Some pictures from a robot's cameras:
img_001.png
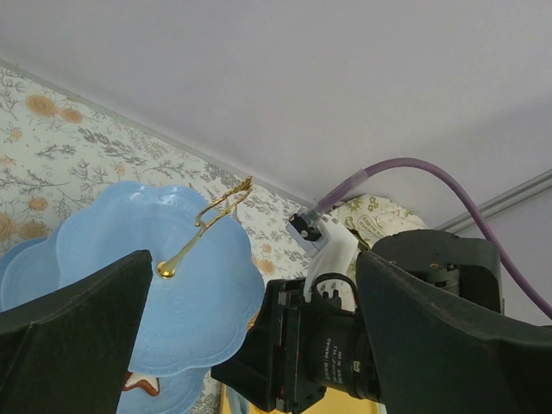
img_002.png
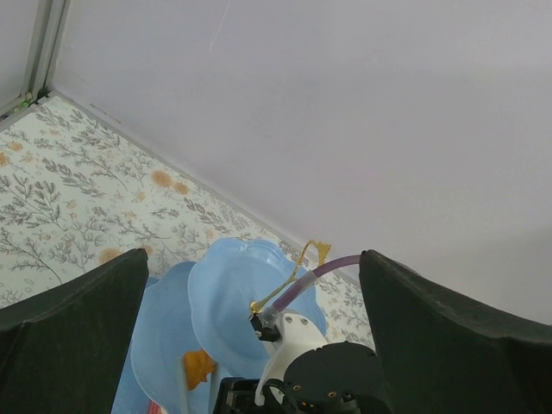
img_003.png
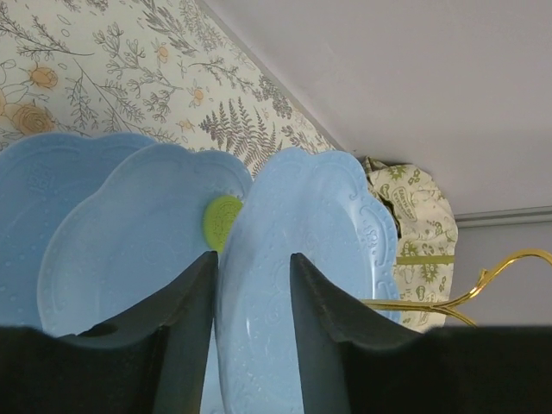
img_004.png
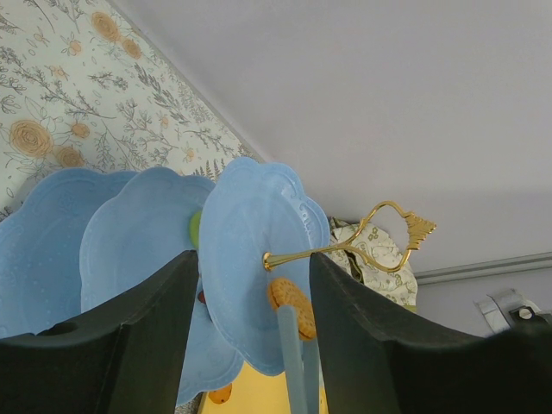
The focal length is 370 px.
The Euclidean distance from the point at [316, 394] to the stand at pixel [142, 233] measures 183mm.
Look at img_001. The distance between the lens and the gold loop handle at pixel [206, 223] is 317mm.
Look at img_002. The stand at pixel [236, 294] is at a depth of 374mm.
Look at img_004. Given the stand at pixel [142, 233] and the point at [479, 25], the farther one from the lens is the point at [479, 25].
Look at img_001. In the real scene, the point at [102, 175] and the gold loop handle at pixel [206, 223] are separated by 282mm, point to point.
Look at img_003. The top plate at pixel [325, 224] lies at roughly 196mm from the camera.
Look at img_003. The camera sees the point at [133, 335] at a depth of 65mm.
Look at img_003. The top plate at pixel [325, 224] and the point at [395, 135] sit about 525mm from each other.
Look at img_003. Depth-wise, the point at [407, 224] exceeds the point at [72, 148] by 432mm.
